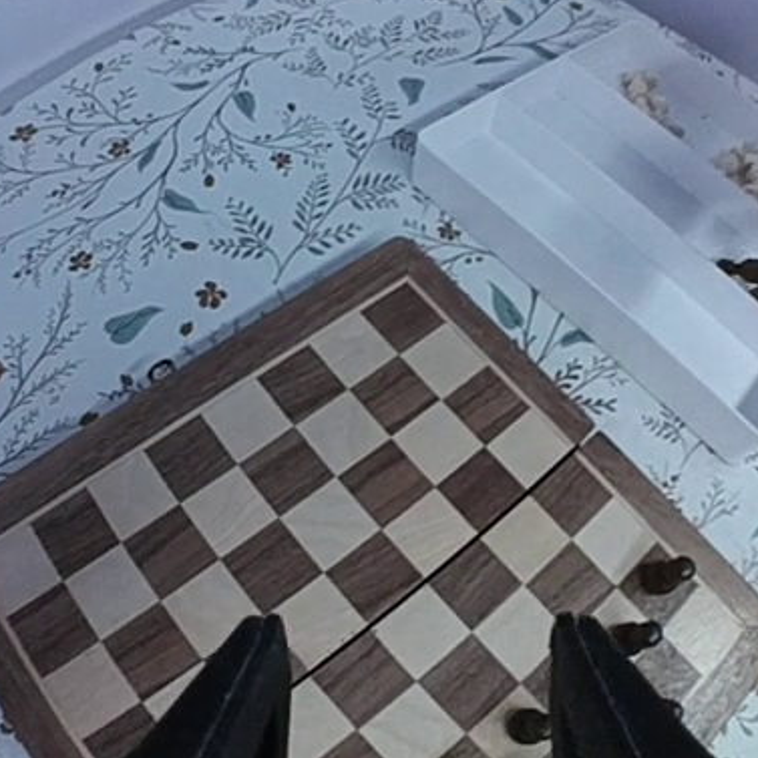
What distance is the white tray seen at (610, 210) from the robot's fingertips, in cm? Round it. Don't use digits. thirty-six centimetres
distance from fingertips to the brown-and-cream checked board seen at (364, 471), in cm? Round it. Don't use digits. twenty centimetres
Give the horizontal offset in the image from the fingertips to the dark pawn seen at (658, 576). (Unit: cm) Round it. Don't use digits. right: ten centimetres
how far ahead of the gripper tips is the dark pawn seen at (658, 576) along its axis
(Unit: cm) Round it. Don't use digits. thirteen centimetres
